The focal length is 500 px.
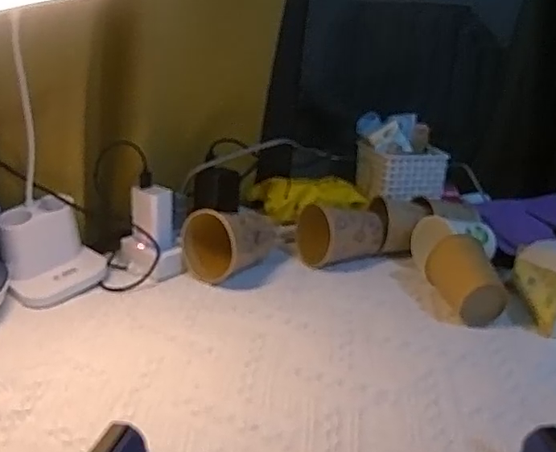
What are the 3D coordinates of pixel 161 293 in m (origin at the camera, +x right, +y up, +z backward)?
(-0.116, -0.064, -0.475)

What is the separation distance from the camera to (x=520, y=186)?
1202mm

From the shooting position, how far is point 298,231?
22.63 inches

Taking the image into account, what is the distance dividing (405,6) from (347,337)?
0.60 m

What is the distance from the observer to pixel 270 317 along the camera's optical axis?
0.45m

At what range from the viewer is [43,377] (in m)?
0.34

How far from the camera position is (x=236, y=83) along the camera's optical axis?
572 millimetres

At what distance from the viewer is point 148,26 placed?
1.594ft

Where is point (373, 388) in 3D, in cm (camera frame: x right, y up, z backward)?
(7.2, -12.2, -35.3)

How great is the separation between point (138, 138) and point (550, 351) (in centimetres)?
48.2

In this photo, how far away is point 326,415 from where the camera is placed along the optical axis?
1.063 ft

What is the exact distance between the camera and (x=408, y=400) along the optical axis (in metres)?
0.34

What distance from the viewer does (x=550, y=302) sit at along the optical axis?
0.42 m

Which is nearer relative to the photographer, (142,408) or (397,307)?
(142,408)

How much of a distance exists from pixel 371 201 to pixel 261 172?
0.15m

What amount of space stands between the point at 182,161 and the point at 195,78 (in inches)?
3.89

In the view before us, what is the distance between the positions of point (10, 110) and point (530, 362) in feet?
1.79

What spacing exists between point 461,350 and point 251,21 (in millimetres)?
421

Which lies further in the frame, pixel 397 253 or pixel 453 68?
pixel 453 68

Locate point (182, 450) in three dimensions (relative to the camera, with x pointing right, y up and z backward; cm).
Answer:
(-6.3, -13.8, -28.3)

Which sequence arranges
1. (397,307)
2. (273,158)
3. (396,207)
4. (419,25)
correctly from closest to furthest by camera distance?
(397,307) → (396,207) → (273,158) → (419,25)

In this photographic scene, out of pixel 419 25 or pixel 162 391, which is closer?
pixel 162 391

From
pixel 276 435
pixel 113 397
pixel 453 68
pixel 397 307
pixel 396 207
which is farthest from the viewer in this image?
pixel 453 68
